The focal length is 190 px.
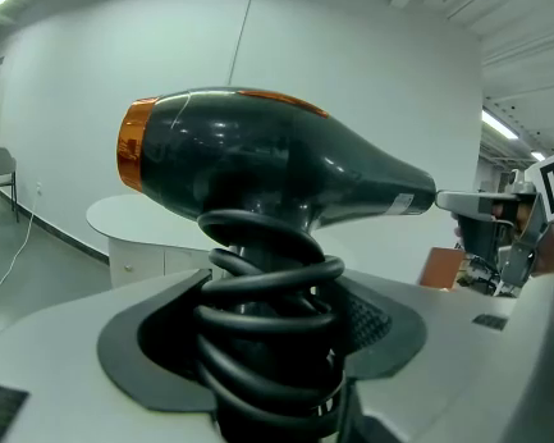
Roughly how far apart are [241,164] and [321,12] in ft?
4.81

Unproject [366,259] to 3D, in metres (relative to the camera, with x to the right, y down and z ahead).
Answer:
(0.628, 0.281, 1.332)

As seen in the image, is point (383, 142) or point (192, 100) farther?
point (383, 142)

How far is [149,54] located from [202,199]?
4.805 feet

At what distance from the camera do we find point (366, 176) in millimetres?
107

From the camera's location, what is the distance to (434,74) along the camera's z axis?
3.037ft

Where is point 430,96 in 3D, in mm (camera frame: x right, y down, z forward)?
(1117, -814, 984)

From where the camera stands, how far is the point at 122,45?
2.397 ft

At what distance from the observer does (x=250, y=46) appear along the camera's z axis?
0.83 metres

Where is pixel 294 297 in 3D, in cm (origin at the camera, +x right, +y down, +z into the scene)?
(0.9, 3.8, 9.7)

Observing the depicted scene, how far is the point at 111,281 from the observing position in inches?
27.47

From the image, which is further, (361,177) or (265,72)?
(265,72)

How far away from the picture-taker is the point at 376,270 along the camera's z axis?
1.38 m

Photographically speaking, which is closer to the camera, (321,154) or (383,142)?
(321,154)

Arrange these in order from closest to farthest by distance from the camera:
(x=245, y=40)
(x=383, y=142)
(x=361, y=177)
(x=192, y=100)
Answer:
(x=192, y=100) → (x=361, y=177) → (x=245, y=40) → (x=383, y=142)

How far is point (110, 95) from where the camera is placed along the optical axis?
2.812 feet

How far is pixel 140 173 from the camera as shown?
88mm

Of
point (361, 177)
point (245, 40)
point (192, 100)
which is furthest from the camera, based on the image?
point (245, 40)

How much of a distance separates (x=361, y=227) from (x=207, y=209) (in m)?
1.29

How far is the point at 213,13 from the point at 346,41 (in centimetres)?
87.7

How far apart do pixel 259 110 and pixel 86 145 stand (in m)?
1.70

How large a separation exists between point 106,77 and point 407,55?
6.996 ft

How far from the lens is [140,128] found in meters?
0.08
